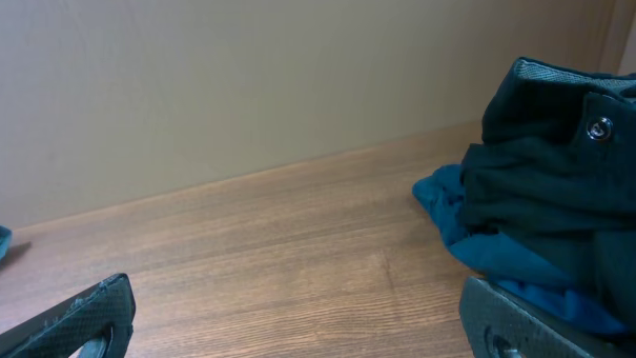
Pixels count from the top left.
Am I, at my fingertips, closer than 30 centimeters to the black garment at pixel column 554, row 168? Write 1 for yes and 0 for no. 1
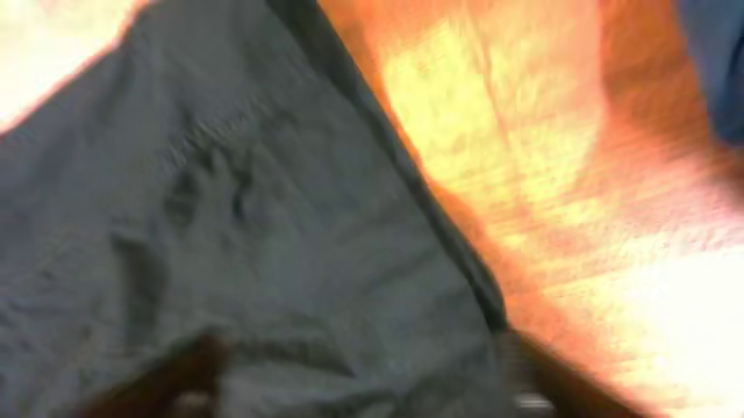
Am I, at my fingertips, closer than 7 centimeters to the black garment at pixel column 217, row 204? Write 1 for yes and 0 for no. 0
